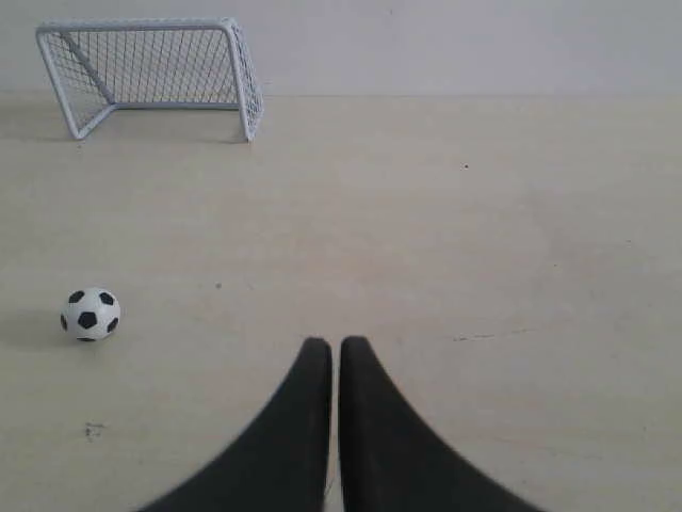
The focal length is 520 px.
remaining stroke from the fingertips to the thin scratch (centimetres) = 19.5
the thin scratch horizontal side vs hand = right
the ball fingertip range (centimetres) = 26.3
